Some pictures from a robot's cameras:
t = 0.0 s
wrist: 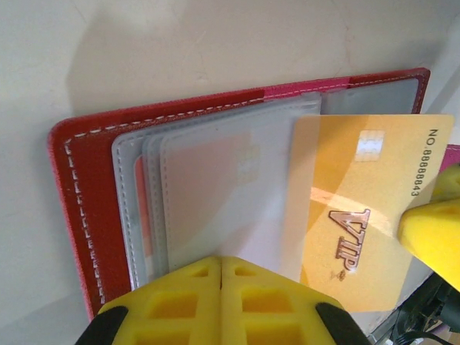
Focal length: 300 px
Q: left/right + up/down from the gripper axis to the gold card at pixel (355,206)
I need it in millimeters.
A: Right: 48 mm, up: 10 mm.
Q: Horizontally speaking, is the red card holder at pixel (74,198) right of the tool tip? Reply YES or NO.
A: NO.
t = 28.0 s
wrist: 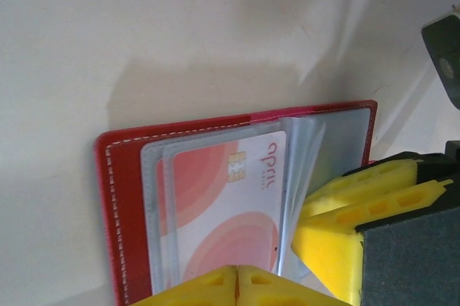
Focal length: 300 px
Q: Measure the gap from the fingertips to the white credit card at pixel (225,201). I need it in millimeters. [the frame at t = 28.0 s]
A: Approx. 32 mm.
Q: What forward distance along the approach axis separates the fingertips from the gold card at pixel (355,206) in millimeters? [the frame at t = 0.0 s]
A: Approx. 21 mm.
